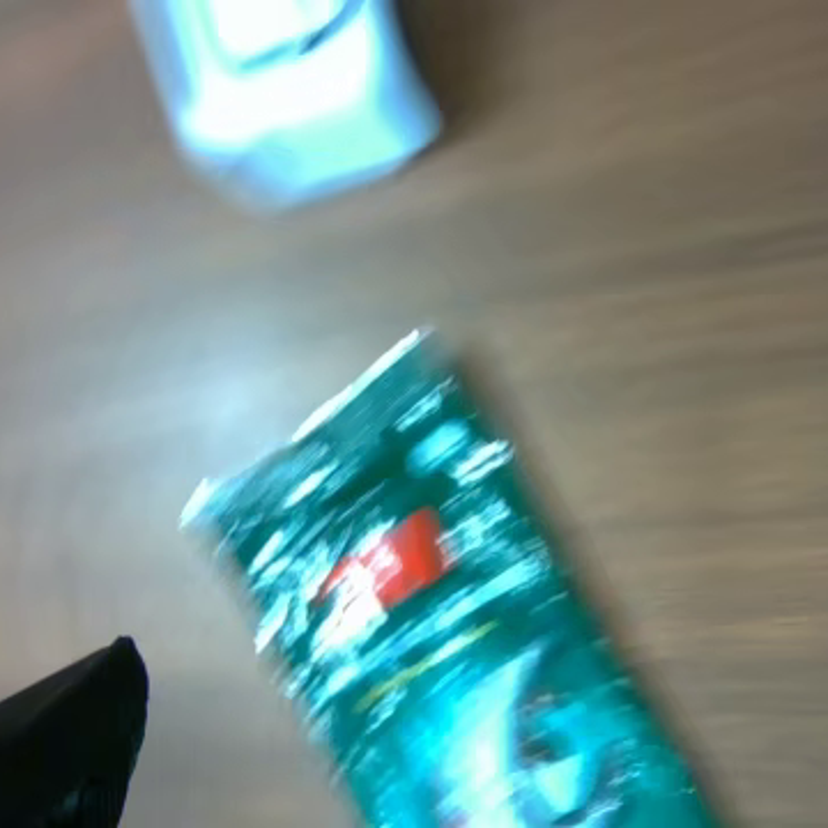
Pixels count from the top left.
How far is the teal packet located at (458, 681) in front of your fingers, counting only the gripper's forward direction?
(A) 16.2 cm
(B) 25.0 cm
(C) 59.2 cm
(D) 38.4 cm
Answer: A
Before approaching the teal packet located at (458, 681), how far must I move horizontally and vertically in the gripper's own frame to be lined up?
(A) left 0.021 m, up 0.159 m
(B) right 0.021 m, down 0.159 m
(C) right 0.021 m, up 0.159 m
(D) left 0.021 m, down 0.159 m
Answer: D
